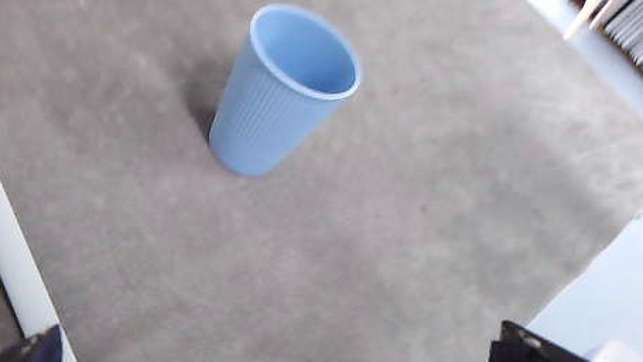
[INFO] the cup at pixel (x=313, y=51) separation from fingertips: 35.4 centimetres
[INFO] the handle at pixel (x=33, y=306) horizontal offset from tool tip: left by 12.9 centimetres
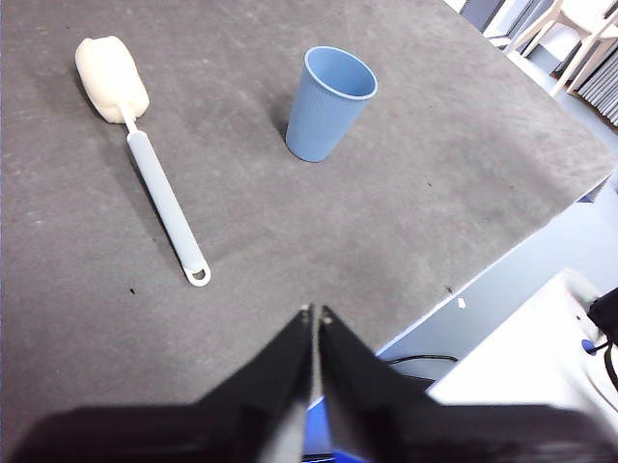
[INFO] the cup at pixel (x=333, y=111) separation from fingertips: 34.8 centimetres
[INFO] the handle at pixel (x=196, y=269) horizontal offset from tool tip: left by 10.1 centimetres
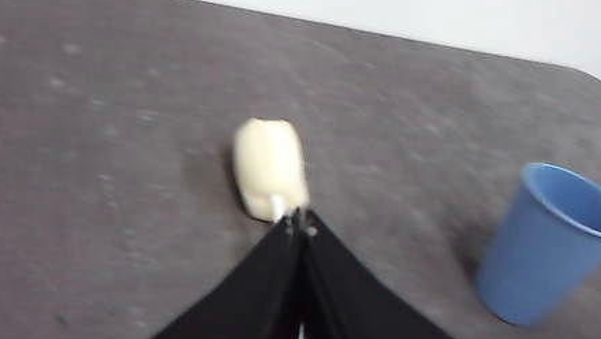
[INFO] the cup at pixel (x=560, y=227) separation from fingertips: 34.3 centimetres
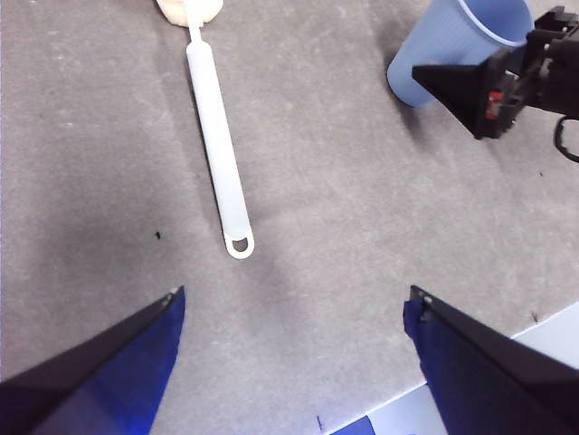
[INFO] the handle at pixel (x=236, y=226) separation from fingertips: 15.6 centimetres
